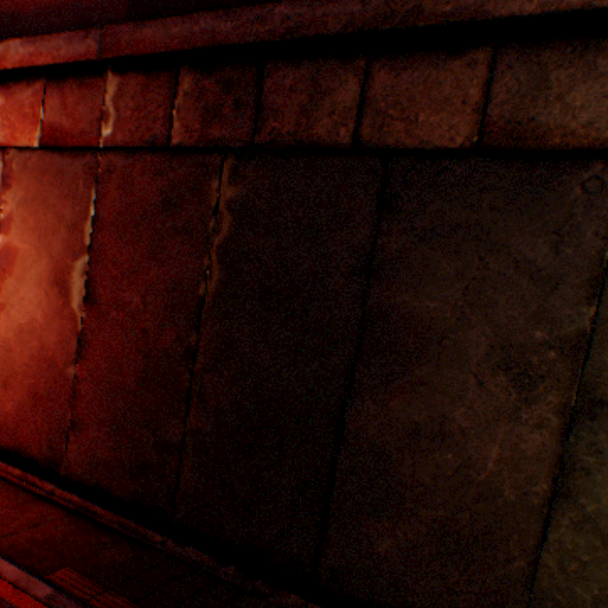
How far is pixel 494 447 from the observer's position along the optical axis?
496 cm

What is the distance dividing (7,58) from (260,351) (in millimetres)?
5884

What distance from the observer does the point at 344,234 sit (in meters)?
5.76

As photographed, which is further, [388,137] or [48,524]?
[48,524]

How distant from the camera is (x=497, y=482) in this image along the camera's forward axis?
4.93m

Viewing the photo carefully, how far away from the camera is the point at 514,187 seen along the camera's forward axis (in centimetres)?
508

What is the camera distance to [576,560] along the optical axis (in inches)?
181

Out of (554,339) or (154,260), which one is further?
(154,260)

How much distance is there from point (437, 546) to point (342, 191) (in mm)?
3682

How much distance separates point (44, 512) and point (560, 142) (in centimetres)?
720

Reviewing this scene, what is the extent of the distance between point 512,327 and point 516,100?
1.99m

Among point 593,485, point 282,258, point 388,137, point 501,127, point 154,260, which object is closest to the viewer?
point 593,485

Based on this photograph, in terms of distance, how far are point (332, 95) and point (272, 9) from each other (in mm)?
1158

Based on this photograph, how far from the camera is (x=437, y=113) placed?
5390mm

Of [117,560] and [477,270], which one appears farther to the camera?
[117,560]

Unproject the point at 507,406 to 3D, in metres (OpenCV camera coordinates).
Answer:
(1.83, 0.95, 4.95)

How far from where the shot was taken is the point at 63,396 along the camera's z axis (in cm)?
743

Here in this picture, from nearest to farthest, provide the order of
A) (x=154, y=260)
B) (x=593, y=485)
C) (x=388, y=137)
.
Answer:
(x=593, y=485) < (x=388, y=137) < (x=154, y=260)

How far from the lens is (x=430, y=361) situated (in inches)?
208

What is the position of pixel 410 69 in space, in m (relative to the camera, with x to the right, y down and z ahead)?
(0.99, -2.21, 5.54)

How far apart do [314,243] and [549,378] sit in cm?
264

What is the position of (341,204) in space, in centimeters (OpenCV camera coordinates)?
(37, -101, 580)

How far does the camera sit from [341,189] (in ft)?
19.0
